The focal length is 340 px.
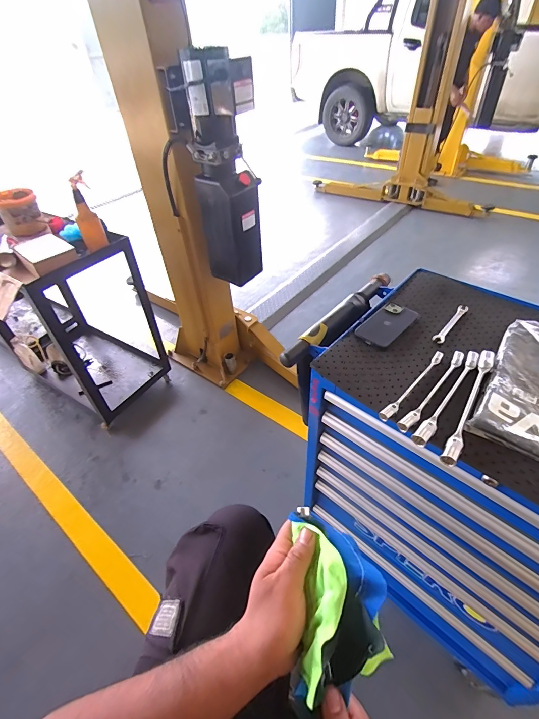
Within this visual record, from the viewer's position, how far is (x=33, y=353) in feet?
6.578

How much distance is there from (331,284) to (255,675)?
2.536 meters

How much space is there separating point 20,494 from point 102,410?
1.625 ft

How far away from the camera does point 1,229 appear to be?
5.491 feet

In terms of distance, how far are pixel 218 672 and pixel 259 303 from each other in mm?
2396

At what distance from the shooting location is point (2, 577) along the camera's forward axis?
1365mm

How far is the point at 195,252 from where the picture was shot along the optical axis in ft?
5.144

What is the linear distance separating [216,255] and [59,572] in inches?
57.32

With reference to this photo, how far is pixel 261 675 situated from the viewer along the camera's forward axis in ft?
0.977

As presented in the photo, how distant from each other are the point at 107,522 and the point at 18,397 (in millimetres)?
1067

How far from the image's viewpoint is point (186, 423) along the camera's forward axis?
179.7cm

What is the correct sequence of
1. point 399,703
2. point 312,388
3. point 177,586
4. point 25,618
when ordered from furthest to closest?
point 25,618 > point 399,703 > point 312,388 > point 177,586

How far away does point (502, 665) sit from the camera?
831 millimetres

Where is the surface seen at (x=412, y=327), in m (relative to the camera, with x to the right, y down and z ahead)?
(0.305, -0.068, 0.735)

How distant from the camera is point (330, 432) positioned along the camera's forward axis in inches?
31.38

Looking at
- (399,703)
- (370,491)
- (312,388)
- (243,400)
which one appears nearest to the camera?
(312,388)

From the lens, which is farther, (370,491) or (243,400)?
(243,400)

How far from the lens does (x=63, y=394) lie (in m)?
1.946

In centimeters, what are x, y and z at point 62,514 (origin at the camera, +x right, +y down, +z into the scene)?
(-89.5, 66.9, 147.2)

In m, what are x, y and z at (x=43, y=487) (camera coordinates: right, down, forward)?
(-1.046, 0.590, 1.573)

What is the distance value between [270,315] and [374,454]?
1.722 m

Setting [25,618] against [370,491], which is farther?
[25,618]

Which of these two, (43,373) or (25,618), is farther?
(43,373)
